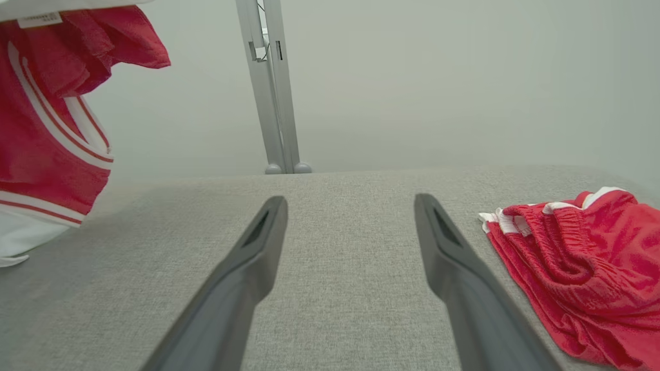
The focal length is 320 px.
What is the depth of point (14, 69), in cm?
23.1
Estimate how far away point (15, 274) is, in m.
0.28
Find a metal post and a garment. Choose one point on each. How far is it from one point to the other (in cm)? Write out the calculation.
Metal post: at (261, 65), depth ≈ 63.1 cm
Garment: at (4, 123), depth ≈ 23.9 cm
Gap in the image plane ≈ 21.3 cm
Depth gap = 63.1 − 23.9 = 39.2 cm
Total distance = √(gap in the image plane² + depth gap²) = √(21.3² + 39.2²) = 44.6 cm
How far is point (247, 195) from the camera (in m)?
0.38
